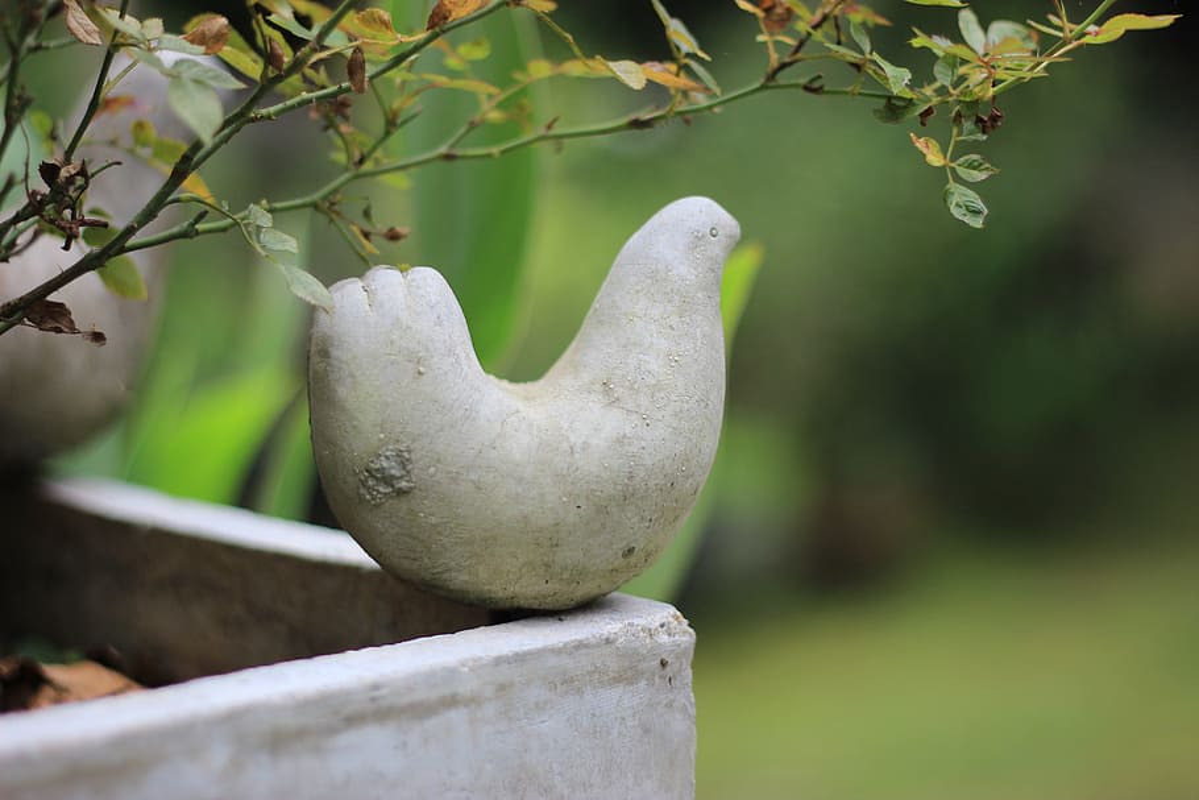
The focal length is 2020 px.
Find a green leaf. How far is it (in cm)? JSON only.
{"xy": [1125, 27], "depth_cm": 59.1}
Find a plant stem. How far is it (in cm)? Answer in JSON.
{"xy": [481, 154], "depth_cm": 67.5}
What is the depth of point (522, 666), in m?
0.58
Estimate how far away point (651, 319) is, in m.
0.62
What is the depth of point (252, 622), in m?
0.71
